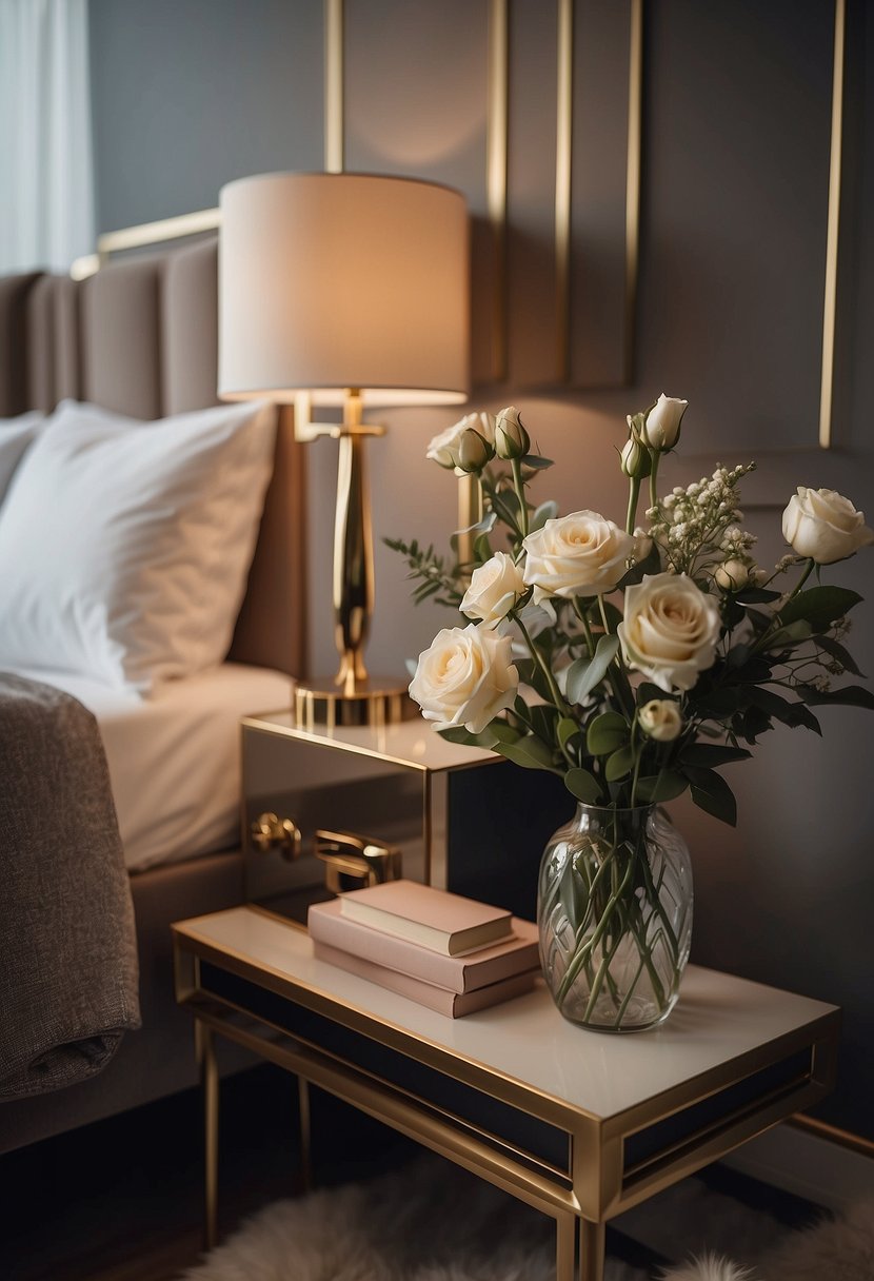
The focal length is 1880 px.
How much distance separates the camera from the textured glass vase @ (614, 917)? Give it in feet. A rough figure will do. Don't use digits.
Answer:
six feet
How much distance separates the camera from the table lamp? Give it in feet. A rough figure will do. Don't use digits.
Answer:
seven feet
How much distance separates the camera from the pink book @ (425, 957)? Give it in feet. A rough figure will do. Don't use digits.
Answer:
six feet
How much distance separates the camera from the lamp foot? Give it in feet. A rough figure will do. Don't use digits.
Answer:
seven feet
